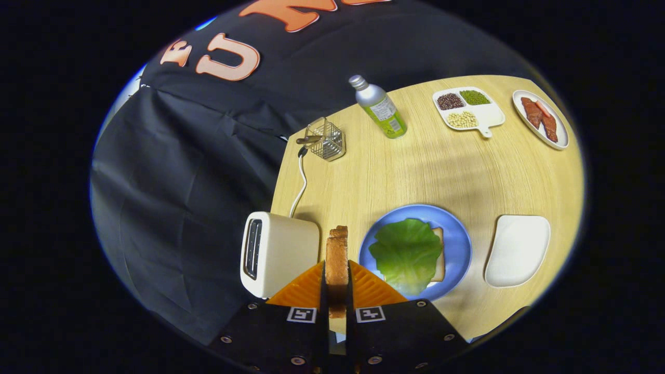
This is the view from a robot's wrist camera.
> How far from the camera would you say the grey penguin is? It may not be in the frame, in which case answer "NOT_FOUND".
NOT_FOUND
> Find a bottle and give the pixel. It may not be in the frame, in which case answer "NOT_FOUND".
(x=379, y=108)
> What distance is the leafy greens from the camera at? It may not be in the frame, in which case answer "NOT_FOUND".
That's 24.9 centimeters.
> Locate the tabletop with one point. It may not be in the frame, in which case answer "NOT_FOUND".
(x=416, y=166)
